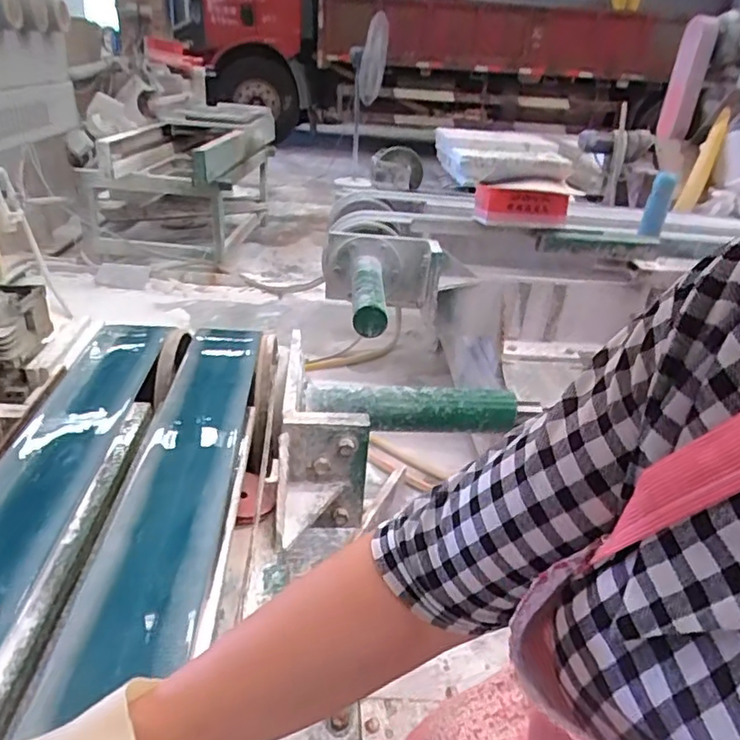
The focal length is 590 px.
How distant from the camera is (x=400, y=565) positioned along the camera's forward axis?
0.311 meters

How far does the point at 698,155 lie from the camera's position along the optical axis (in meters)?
2.482

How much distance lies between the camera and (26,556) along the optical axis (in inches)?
23.15

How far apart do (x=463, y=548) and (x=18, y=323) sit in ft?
2.834

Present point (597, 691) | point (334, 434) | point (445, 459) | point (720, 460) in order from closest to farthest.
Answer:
point (720, 460) → point (597, 691) → point (334, 434) → point (445, 459)

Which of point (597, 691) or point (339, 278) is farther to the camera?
point (339, 278)

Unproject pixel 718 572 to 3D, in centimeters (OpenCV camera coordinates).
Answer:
(11.4, 6.6, 19.1)

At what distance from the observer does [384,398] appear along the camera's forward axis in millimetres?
1107

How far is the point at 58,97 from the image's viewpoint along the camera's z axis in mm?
575

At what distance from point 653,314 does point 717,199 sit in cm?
254.6

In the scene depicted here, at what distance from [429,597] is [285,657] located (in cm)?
8.5

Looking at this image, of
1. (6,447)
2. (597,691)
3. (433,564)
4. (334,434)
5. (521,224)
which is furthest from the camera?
(521,224)

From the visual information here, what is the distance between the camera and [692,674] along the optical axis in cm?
19.6

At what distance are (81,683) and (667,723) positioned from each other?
0.448 meters

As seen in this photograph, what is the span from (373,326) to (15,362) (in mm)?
796

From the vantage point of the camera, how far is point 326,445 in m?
0.914

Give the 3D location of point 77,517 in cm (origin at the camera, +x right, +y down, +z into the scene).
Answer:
(-31.8, 16.1, 63.9)

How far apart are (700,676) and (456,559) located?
115mm

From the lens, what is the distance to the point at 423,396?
1.121 metres

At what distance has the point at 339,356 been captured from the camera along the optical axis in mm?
2705

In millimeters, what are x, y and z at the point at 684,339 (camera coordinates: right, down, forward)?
(117, -12, 220)

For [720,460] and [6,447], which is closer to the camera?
[720,460]

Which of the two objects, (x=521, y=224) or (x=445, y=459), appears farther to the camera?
(x=445, y=459)
